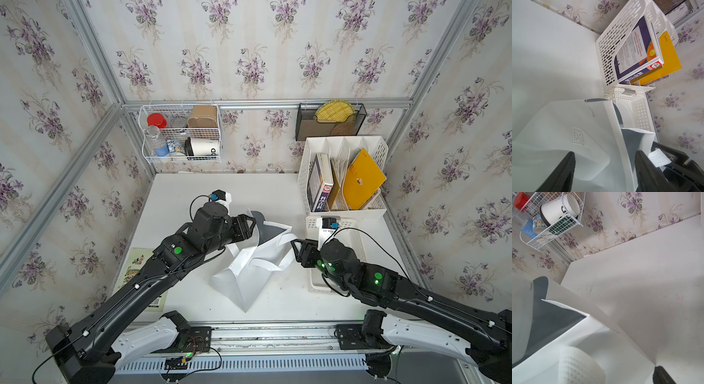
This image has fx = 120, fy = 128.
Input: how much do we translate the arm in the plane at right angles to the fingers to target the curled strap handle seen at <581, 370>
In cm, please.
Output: left 2.3, then up 1.9
